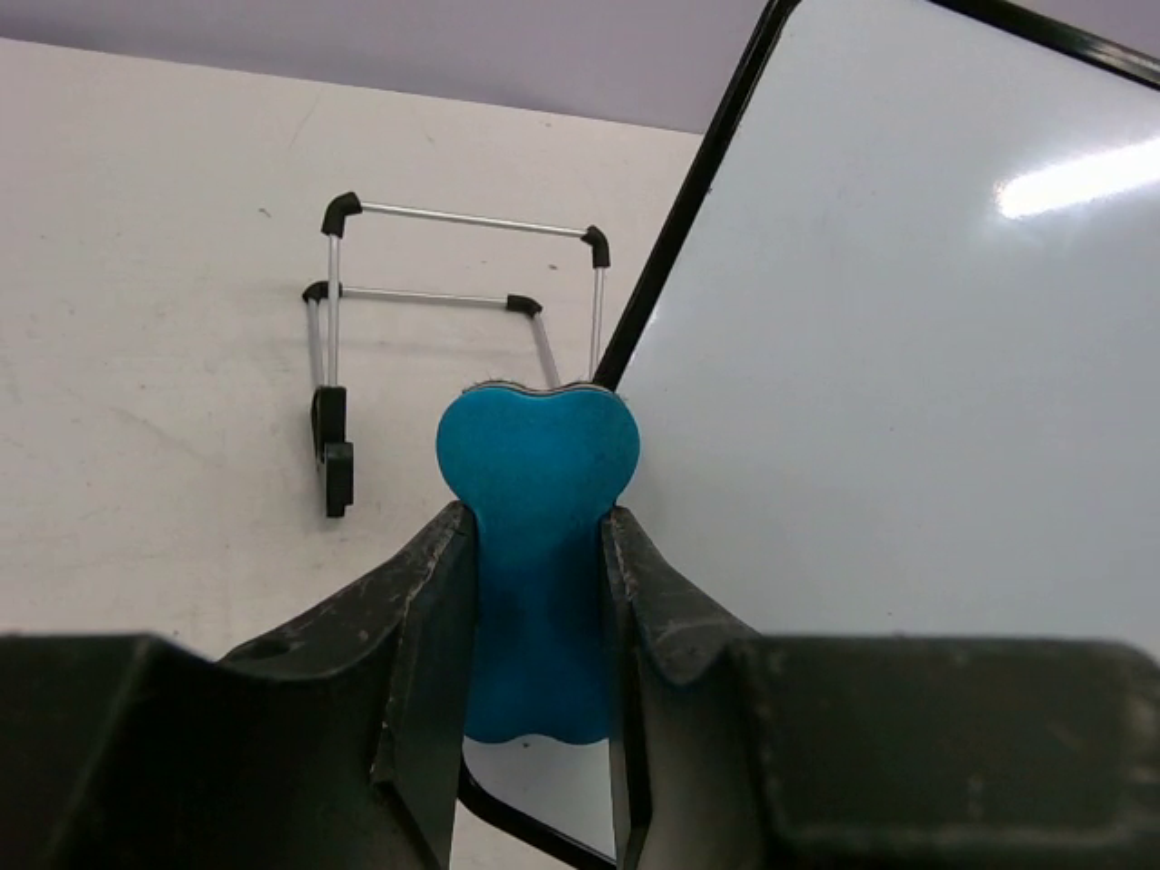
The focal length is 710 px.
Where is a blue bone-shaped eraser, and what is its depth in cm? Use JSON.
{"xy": [541, 463], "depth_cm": 13.2}
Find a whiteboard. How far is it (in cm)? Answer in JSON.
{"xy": [889, 381], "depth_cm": 16.7}
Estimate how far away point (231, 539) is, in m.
0.341
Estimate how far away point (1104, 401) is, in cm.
16.9
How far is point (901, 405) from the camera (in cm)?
16.8
